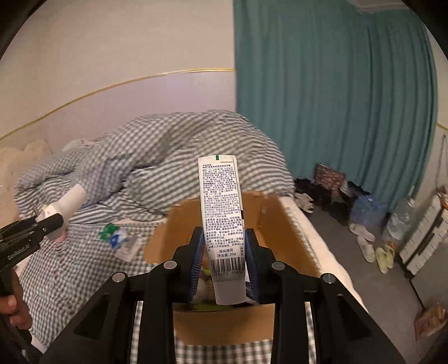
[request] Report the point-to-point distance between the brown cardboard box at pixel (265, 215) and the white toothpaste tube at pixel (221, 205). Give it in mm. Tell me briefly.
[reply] Roughly 350 millimeters in a straight line.
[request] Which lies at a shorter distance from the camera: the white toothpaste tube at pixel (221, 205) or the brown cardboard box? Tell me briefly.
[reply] The white toothpaste tube, I think.
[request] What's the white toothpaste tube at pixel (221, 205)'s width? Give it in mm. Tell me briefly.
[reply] Looks like 28 millimeters.
